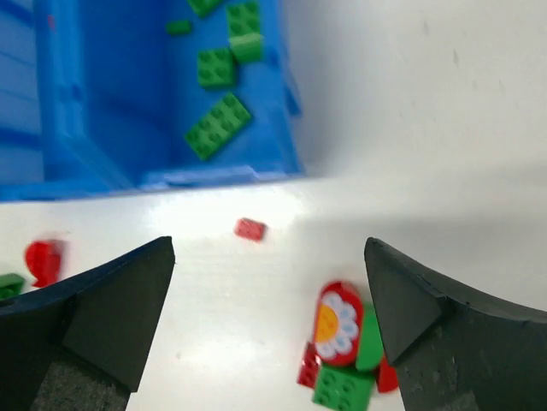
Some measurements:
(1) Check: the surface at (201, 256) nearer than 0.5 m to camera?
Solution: Yes.
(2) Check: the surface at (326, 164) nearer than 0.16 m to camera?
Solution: No.
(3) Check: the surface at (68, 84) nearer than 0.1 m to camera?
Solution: No.
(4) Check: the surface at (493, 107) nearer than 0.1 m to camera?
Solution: No.
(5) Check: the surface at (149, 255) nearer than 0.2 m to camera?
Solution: Yes.
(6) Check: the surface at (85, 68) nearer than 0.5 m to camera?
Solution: Yes.
